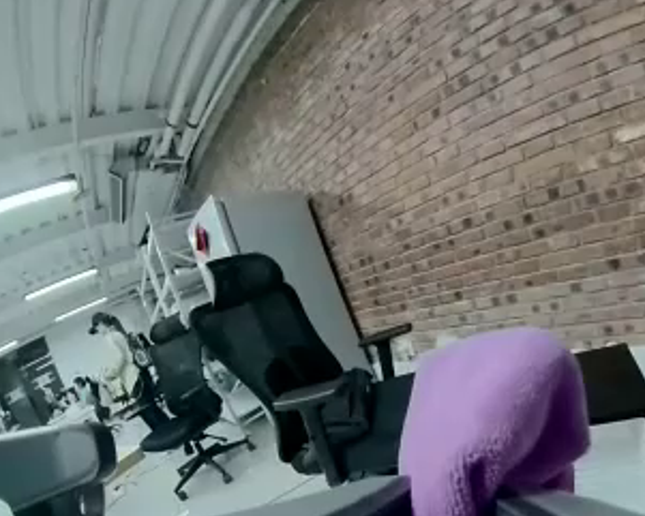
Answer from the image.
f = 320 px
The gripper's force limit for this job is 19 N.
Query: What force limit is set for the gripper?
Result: 19 N
Query: Roughly how far is the spot at <478, 412> from the spot at <618, 390> in the actual scene?
Result: Approximately 0.72 meters
Query: Would you say pixel <571, 302> or pixel <296, 61> is farther from the camera?
Result: Pixel <296, 61>
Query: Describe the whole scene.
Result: This is a tilted view of an indoor workspace with black office chairs, a brick wall and a pale ceiling with pipes and strip lights. A fuzzy purple object is held up close at the bottom. A person in a dark cap stands in the background on the left.
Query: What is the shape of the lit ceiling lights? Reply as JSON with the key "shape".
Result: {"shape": "long and straight"}
Query: Which of the two, the spot at <618, 390> or the spot at <478, 412>, is further from the camera?
Result: The spot at <618, 390>
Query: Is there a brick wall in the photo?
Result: Yes, there is a brick wall in the photo.
Query: What's the camera's distance to pixel <153, 365>?
Result: Approximately 2.39 meters
